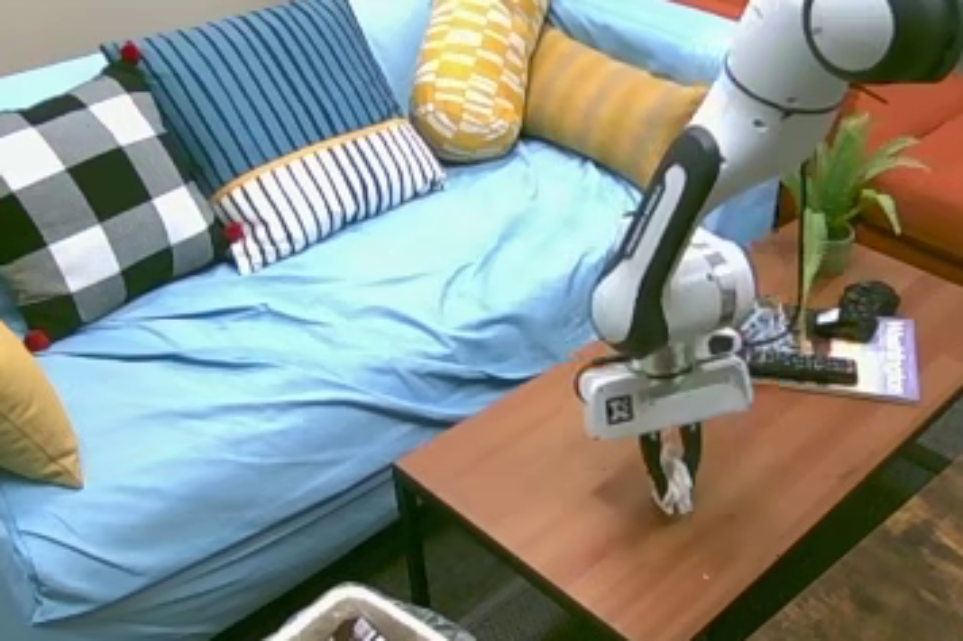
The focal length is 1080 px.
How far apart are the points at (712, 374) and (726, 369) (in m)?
0.017
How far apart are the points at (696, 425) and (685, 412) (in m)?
0.027
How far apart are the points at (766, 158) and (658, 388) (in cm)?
35.4
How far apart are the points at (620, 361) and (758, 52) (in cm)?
41.8
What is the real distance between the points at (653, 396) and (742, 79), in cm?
41.4
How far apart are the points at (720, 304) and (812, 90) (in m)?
0.256
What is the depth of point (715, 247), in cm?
111.1
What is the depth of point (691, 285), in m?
1.065
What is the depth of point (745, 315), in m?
1.117
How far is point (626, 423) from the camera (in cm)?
121.5
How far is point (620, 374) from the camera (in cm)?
121.2
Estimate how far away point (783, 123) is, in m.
0.929
